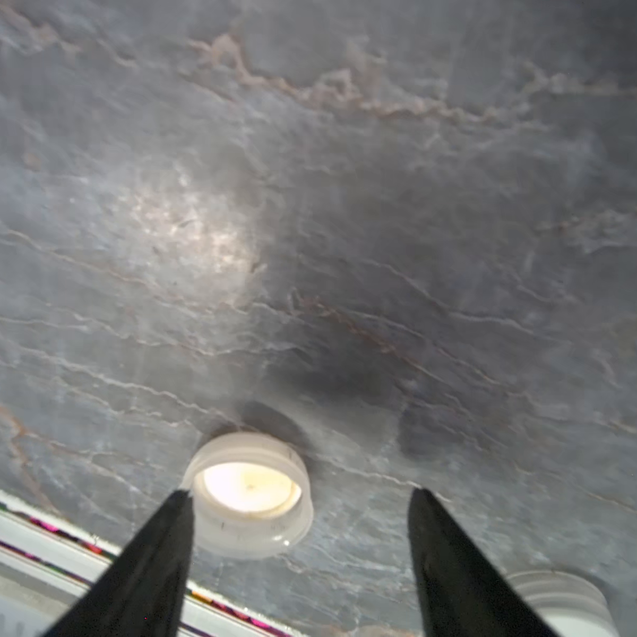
the upturned cap forward offset from fingertips along the gripper's pointing direction (cm) ... 2
the upturned cap horizontal side vs hand ... left
